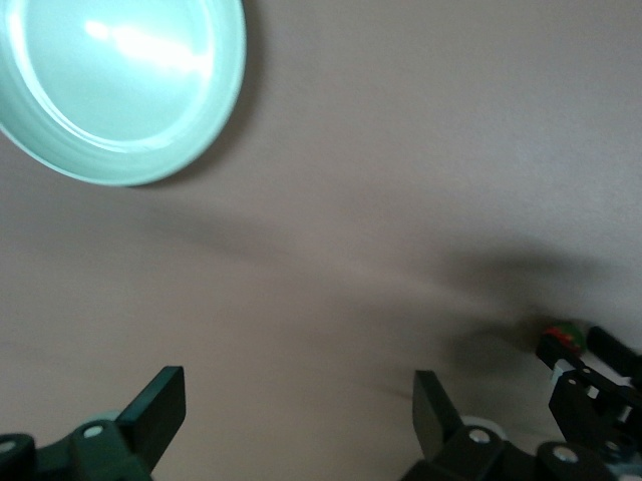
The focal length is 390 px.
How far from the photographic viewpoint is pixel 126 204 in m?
0.31

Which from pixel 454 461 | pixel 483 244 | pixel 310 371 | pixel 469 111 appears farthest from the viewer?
pixel 310 371

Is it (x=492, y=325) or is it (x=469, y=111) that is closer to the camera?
(x=469, y=111)

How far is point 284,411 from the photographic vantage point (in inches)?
13.99

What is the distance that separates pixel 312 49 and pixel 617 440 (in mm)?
300

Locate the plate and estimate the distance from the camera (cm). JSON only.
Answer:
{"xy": [120, 91], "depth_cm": 28.2}

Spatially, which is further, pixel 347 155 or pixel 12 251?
pixel 12 251

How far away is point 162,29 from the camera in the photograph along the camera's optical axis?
27.0 cm

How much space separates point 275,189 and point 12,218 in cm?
22.0

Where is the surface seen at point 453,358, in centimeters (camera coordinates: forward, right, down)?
(33.4, 11.2, 9.8)

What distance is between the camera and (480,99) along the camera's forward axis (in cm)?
27.8

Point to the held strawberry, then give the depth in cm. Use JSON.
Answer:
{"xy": [564, 335], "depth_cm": 30.4}

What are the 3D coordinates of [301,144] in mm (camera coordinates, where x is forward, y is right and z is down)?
(291, -17, -75)

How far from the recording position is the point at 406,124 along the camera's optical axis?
285 mm

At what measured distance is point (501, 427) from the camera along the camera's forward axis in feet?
1.15

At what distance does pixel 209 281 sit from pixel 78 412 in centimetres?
19.3

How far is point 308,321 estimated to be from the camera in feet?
1.08

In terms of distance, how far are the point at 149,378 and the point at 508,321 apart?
0.32 m

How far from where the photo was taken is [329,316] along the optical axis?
1.077 ft
